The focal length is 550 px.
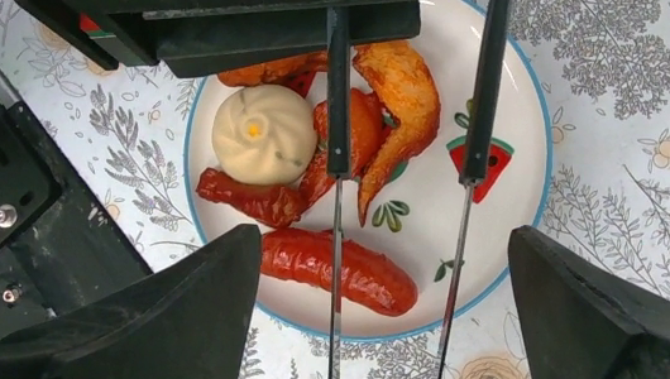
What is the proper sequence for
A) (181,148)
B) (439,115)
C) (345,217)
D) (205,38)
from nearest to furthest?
1. (205,38)
2. (439,115)
3. (345,217)
4. (181,148)

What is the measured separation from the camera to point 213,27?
0.16m

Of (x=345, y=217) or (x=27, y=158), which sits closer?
(x=345, y=217)

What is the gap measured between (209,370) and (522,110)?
0.760 ft

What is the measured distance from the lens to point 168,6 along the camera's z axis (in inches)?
5.10

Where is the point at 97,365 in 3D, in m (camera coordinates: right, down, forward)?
(-0.029, 0.021, 0.070)

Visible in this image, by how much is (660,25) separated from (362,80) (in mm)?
172

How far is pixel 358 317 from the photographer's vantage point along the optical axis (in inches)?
11.74

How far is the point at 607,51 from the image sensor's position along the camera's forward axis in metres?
0.29

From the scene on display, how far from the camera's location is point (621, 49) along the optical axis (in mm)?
292

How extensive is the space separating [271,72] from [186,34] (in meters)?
0.14

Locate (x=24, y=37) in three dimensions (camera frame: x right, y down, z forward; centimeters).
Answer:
(-20.8, -10.3, 38.4)

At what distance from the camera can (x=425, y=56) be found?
31.0 cm

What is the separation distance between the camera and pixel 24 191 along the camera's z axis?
14.31 inches

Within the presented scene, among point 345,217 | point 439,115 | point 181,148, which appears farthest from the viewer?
point 181,148

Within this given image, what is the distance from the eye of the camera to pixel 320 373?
0.32 m

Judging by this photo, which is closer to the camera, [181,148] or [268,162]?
[268,162]

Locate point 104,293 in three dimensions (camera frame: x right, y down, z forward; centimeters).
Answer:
(-14.1, 6.4, 35.2)

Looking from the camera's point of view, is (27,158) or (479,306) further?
(27,158)

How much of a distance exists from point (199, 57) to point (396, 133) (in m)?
0.15

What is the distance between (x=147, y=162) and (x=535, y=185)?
0.771 feet

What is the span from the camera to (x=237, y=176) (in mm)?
305

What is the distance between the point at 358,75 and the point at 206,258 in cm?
22.3
